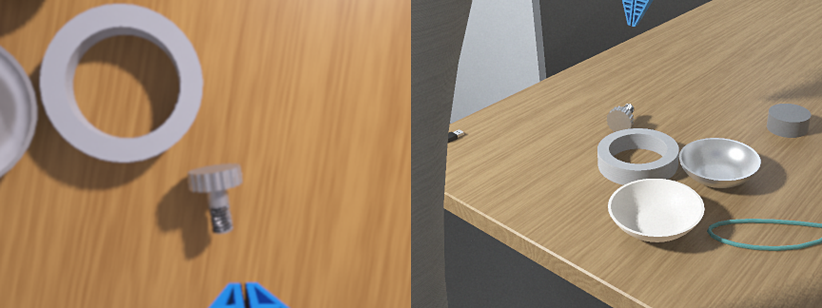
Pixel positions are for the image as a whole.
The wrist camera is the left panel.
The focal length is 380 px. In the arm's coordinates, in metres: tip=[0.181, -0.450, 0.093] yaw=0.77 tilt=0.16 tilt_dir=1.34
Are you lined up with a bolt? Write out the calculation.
Bolt: pixel (217, 191)
Going straight down, the gripper lands at: (200, 203)
Error right in the picture ~ 0.010 m
Error up in the picture ~ 0.014 m
Picture right, in the arm's axes = (cos(yaw), sin(yaw)) = (cos(0.77), sin(0.77)) = (0.718, 0.696)
Picture up, in the arm's axes = (-sin(yaw), cos(yaw)) = (-0.696, 0.718)
Move = error right * picture right + error up * picture up = 0.010 * (0.718, 0.696) + 0.014 * (-0.696, 0.718) = (-0.003, 0.017) m
Target = tip + move = (0.181, -0.450) + (-0.003, 0.017) = (0.178, -0.433) m
Distance to move = sqrt((-0.003)**2 + 0.017**2) = 0.017 m
Lined up (within 0.02 m)? 0.017 < 0.02, so yes
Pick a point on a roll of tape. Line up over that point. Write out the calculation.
Roll of tape: pixel (73, 53)
Going straight down, the gripper lands at: (200, 203)
Error right in the picture ~ -0.084 m
Error up in the picture ~ 0.109 m
Picture right, in the arm's axes = (cos(yaw), sin(yaw)) = (cos(0.77), sin(0.77)) = (0.718, 0.696)
Picture up, in the arm's axes = (-sin(yaw), cos(yaw)) = (-0.696, 0.718)
Move = error right * picture right + error up * picture up = -0.084 * (0.718, 0.696) + 0.109 * (-0.696, 0.718) = (-0.136, 0.020) m
Target = tip + move = (0.181, -0.450) + (-0.136, 0.020) = (0.045, -0.430) m
Distance to move = sqrt((-0.136)**2 + 0.020**2) = 0.137 m
Lined up to begin with (within 0.02 m)? 0.137 >= 0.02, so no
